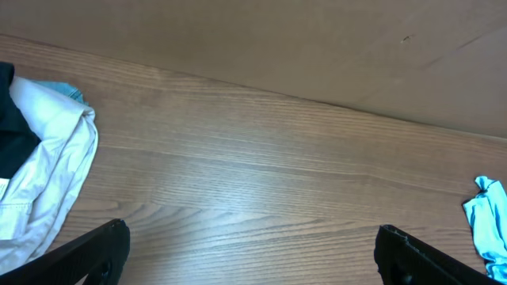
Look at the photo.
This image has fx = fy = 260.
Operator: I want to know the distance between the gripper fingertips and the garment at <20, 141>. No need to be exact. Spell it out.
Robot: Thirty-six centimetres
